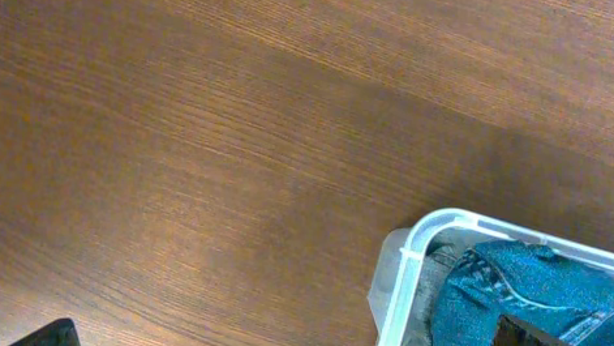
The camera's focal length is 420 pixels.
From where the picture was taken, the point at (x=433, y=186) is about 38.4cm away.
The distance from the point at (x=64, y=12) to the point at (x=42, y=263) is 22.6cm.
The distance from the camera to the point at (x=231, y=165) is 37.6cm.
The distance between the lens and the point at (x=146, y=345) is 36.2cm.
The point at (x=188, y=193) has a depth from the camera of 37.2cm.
The estimated depth of the point at (x=239, y=213) from the camera is 37.3cm.
The estimated depth of the point at (x=64, y=12) from the camera is 37.8cm.
